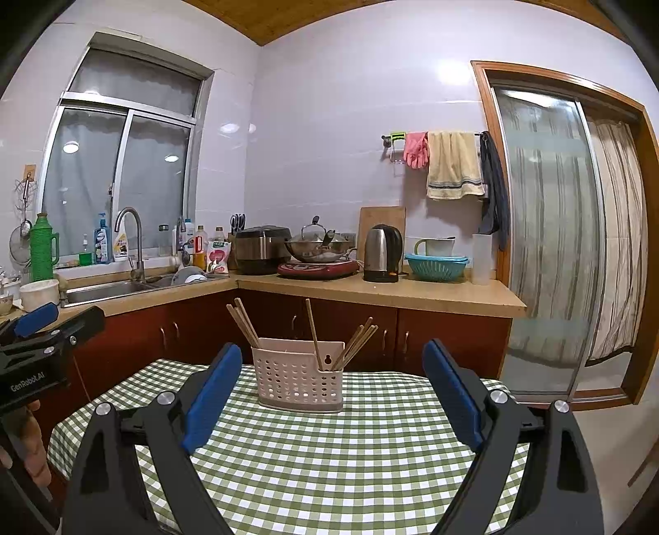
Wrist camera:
Give me the depth of the point at (x=311, y=62). Roughly is fine. -> roughly 139 centimetres
Identify whichever of the point at (x=392, y=303) and the point at (x=446, y=361) lies farther from the camera. -> the point at (x=392, y=303)
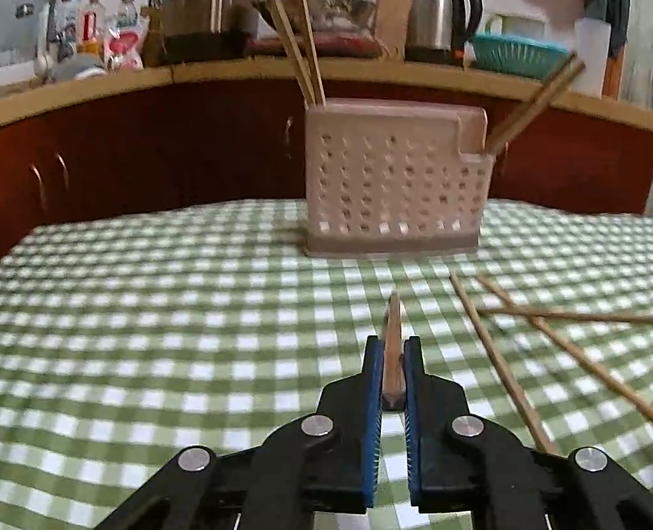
Give me the depth of the point at (x=129, y=445). Roughly is fine. -> roughly 19 centimetres
Identify whichever of the point at (x=646, y=63) and the point at (x=336, y=130) lies farther from the camera. -> the point at (x=646, y=63)
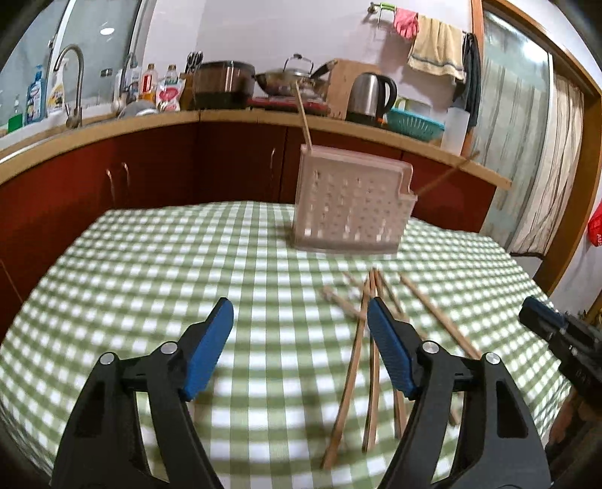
Give me the depth of the point at (x=314, y=399). Roughly is fine. -> roughly 16 centimetres
Identify whichever of the point at (x=275, y=394) and the point at (x=328, y=234) lies farther from the camera. -> the point at (x=328, y=234)
